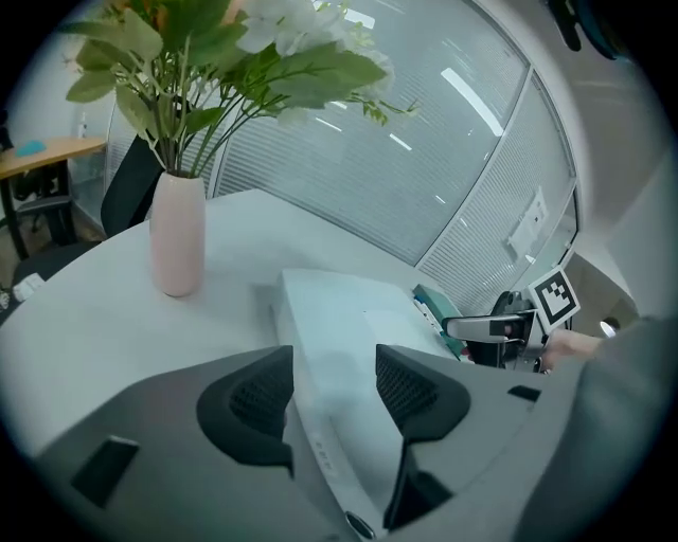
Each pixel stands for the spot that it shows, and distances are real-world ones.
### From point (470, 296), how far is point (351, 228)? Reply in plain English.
I get 117.3 cm.

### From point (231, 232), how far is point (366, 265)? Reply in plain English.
I get 38.1 cm.

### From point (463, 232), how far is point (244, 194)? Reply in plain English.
I get 111.2 cm.

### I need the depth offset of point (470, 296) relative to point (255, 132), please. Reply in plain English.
It's 60.8 cm farther away.

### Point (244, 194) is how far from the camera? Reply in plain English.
Roughly 49.0 cm.

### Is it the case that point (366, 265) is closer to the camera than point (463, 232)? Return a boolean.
True

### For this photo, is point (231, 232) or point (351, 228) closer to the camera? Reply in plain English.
Point (231, 232) is closer.

